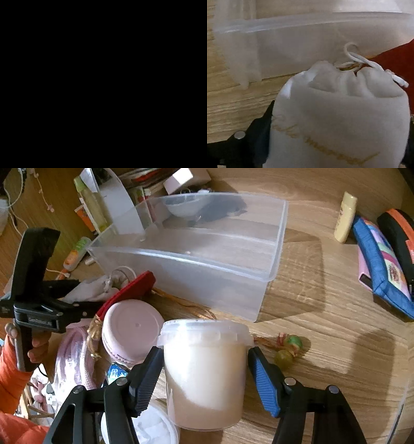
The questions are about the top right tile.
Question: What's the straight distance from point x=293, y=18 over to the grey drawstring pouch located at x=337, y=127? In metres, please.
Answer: They're about 0.057m apart.

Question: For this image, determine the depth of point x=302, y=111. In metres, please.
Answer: About 0.088m.

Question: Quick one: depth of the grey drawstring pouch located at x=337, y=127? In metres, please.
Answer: Maybe 0.076m.

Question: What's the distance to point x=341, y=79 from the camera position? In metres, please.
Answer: Depth: 0.091m.

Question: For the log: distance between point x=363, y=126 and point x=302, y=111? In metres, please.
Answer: 0.034m or so.

